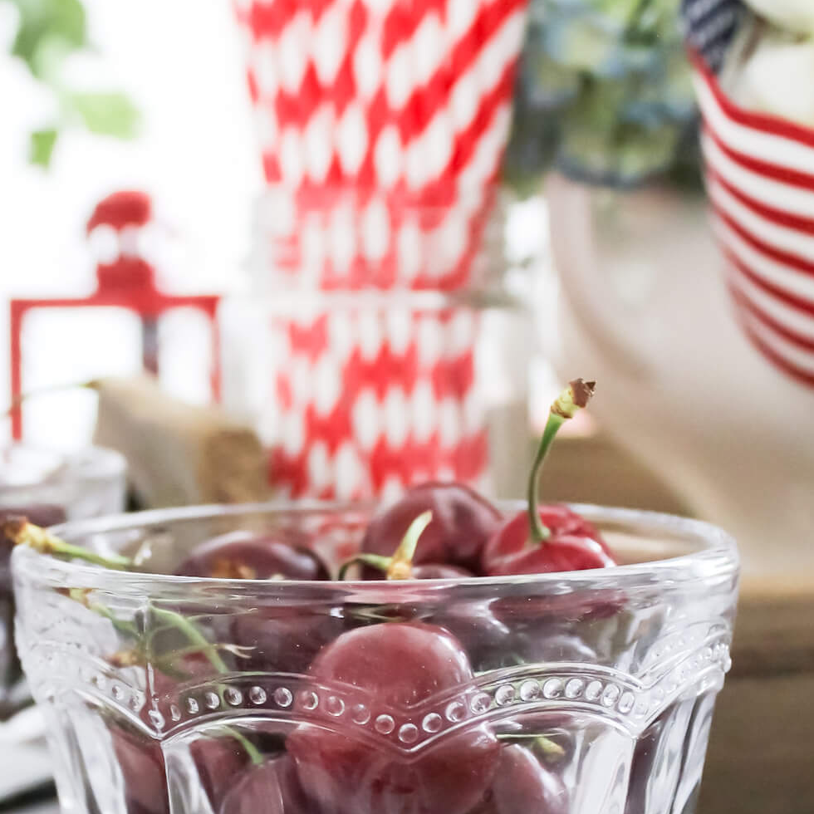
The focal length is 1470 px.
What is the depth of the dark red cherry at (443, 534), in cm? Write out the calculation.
Endpoints: (367, 526), (501, 526)
Real size ≈ 2.8 cm
Size in the image = 501 − 367 = 134 px
Depth = focal length × real size ÷ size in the image = 1470 × 2.8 ÷ 134 = 30.7 cm
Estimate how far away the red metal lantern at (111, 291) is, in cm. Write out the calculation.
Endpoints: (146, 192), (16, 441)
Real size ≈ 16.0 cm
Size in the image = √((146 − 16)² + (441 − 192)²) = 281 px
Depth = focal length × real size ÷ size in the image = 1470 × 16.0 ÷ 281 = 83.7 cm
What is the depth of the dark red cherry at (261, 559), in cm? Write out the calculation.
Endpoints: (178, 569), (328, 571)
Real size ≈ 3.1 cm
Size in the image = √((328 − 178)² + (571 − 569)²) = 150 px
Depth = focal length × real size ÷ size in the image = 1470 × 3.1 ÷ 150 = 30.4 cm
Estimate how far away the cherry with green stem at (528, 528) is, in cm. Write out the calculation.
Endpoints: (574, 379), (573, 570)
Real size ≈ 3.6 cm
Size in the image = √((574 − 573)² + (570 − 379)²) = 191 px
Depth = focal length × real size ÷ size in the image = 1470 × 3.6 ÷ 191 = 27.7 cm
